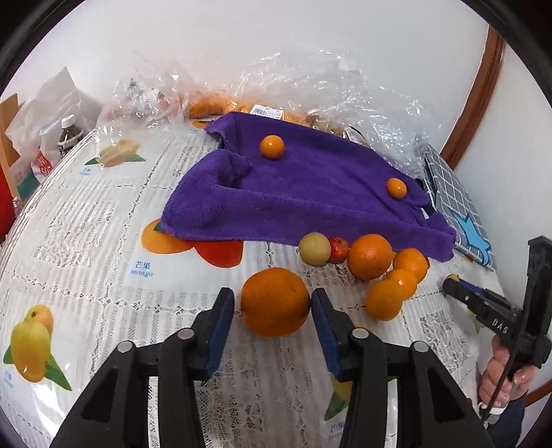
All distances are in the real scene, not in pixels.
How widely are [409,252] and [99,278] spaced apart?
0.27 m

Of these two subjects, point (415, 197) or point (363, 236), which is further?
point (415, 197)

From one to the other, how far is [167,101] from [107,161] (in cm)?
13.1

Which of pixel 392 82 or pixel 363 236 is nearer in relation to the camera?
pixel 363 236

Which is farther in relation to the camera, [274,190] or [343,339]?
[274,190]

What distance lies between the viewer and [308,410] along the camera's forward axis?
9.6 cm

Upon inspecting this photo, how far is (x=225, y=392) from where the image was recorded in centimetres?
9.4

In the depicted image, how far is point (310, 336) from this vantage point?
0.13 meters

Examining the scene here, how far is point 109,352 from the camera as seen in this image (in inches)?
3.34

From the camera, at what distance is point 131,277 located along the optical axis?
0.12 meters

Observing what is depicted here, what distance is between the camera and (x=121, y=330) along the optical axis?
9.8cm

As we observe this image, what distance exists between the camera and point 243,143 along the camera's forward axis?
10.62 inches

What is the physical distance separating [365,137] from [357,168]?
0.246 ft

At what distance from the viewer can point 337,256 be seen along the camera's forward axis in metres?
0.17

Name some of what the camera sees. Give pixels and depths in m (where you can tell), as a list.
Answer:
- large orange [275,302]: 0.104 m
- purple towel [311,200]

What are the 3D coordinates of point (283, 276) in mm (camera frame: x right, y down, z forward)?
(6, 20, 113)

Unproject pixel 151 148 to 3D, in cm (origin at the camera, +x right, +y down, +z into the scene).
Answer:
(-15.8, -11.8, 22.6)

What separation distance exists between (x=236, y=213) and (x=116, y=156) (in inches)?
7.25
